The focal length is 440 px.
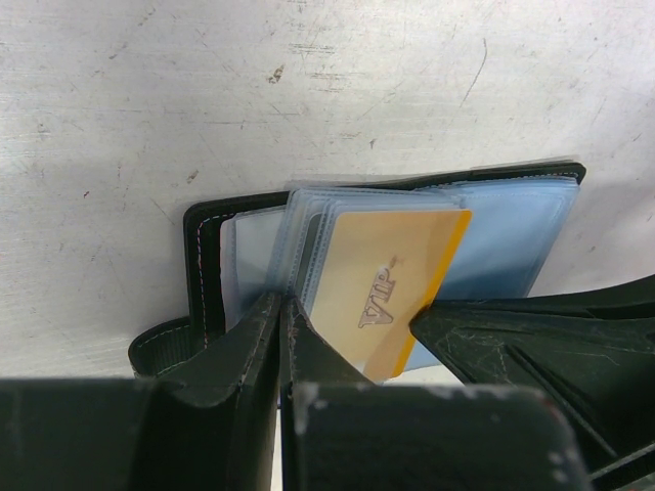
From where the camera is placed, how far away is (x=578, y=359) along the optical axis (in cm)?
15.9

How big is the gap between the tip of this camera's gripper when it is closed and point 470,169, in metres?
0.082

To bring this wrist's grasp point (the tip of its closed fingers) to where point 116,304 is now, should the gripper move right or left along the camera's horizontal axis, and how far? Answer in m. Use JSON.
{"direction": "left", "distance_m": 0.047}

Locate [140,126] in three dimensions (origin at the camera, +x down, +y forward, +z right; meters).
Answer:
(-0.028, 0.102, -0.044)

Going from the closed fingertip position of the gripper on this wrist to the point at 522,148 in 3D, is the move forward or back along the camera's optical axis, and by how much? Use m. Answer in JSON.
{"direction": "forward", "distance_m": 0.020}

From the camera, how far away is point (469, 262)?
0.180 meters

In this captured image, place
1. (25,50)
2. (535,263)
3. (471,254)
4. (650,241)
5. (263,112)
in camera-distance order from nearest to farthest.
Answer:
(25,50) → (263,112) → (471,254) → (535,263) → (650,241)

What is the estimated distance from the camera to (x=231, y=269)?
0.433 feet

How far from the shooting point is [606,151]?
0.193 m

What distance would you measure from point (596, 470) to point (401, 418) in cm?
15.8

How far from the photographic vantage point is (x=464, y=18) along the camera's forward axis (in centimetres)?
12.5

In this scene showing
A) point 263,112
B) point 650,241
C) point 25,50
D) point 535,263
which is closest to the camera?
point 25,50

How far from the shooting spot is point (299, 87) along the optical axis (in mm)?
115

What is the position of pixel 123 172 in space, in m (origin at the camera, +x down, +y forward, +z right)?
(-0.018, 0.106, -0.051)

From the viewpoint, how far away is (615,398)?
0.154 metres

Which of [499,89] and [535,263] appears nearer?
[499,89]

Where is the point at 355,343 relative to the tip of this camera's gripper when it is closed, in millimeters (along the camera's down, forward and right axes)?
(19, 25, 27)

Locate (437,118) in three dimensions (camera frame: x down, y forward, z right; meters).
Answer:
(-0.040, 0.142, 0.034)

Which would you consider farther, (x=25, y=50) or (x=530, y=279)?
(x=530, y=279)

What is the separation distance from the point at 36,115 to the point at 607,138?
202 mm

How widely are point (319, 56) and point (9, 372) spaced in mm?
128

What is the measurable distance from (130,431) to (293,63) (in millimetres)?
99

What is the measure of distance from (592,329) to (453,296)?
49mm

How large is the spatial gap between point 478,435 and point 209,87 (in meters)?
0.097

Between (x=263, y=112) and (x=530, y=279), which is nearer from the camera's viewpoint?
(x=263, y=112)

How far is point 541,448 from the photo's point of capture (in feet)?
0.101

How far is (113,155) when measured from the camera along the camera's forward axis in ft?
0.338
